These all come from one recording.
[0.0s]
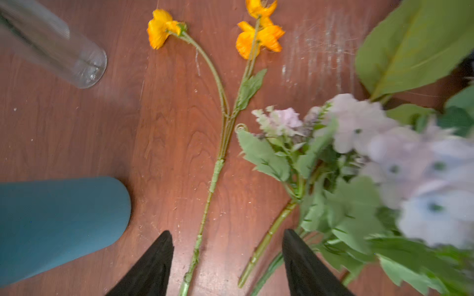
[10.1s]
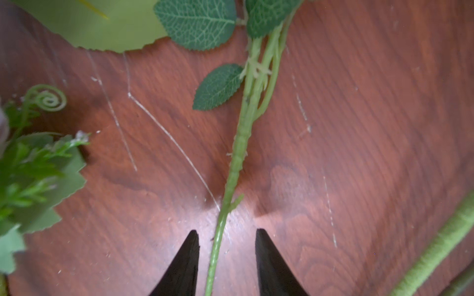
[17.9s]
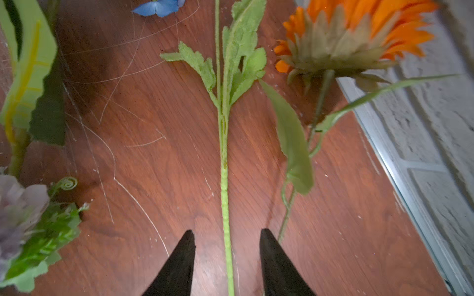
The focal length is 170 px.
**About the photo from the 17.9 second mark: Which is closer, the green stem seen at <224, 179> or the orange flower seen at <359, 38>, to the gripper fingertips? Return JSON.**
{"result": "green stem"}

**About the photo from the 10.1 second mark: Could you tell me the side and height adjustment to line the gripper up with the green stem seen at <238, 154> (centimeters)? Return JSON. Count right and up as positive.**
{"right_cm": 0.5, "up_cm": 4.1}

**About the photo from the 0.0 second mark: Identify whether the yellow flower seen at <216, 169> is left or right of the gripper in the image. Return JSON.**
{"result": "left"}

